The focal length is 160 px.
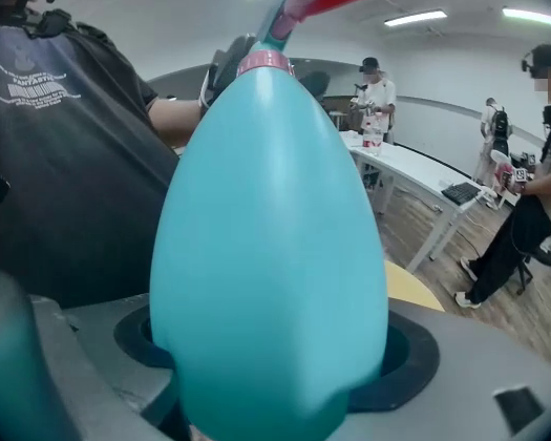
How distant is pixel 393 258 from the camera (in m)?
1.367

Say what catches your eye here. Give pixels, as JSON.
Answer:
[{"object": "spray bottle", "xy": [269, 255]}, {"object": "pink collar", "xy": [269, 64]}]

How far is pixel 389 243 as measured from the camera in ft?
4.977

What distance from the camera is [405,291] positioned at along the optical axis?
1.296ft

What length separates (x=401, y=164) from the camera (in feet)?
3.208

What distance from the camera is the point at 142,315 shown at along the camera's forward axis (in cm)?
7.3
